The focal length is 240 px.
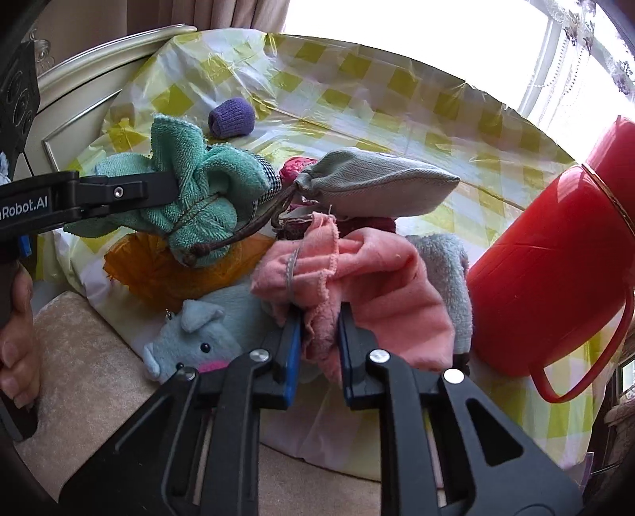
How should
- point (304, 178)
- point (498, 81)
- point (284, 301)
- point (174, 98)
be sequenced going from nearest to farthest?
point (284, 301) → point (304, 178) → point (174, 98) → point (498, 81)

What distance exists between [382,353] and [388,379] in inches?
0.52

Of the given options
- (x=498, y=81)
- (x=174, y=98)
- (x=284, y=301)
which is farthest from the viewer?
(x=498, y=81)

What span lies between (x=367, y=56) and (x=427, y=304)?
0.534 metres

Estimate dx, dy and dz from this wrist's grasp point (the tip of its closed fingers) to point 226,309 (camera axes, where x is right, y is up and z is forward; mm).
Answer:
(-59, -2, 10)

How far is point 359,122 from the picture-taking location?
0.415 meters

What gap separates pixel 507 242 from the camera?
0.156m

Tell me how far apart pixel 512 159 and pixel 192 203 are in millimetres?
559

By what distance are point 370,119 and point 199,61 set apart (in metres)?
0.341

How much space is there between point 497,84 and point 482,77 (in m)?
0.050

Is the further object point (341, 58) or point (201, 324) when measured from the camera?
point (341, 58)

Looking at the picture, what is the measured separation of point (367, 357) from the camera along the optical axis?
0.076m

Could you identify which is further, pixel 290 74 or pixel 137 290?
pixel 290 74

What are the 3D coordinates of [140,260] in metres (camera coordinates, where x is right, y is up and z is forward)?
(-0.126, -0.009, 0.137)

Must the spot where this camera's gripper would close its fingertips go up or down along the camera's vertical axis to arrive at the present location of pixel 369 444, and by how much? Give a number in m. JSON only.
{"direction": "down", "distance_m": 0.093}

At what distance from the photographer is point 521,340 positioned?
125 mm

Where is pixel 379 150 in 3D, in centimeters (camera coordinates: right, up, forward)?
(9.5, 15.8, 37.1)

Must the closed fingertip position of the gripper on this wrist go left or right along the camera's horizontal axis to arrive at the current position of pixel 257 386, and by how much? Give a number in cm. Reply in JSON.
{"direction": "left", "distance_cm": 2.1}

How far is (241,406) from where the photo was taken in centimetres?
5.3

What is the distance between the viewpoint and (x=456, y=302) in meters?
0.129

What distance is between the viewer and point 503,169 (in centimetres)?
36.8

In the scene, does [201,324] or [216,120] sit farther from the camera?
[216,120]

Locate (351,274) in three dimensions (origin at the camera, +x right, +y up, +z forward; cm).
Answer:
(1.4, -1.2, 10.9)

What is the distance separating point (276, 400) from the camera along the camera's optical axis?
0.064 meters

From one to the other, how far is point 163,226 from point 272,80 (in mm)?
442

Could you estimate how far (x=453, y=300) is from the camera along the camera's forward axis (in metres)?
0.129

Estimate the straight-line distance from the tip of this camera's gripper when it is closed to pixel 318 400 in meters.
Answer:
0.064
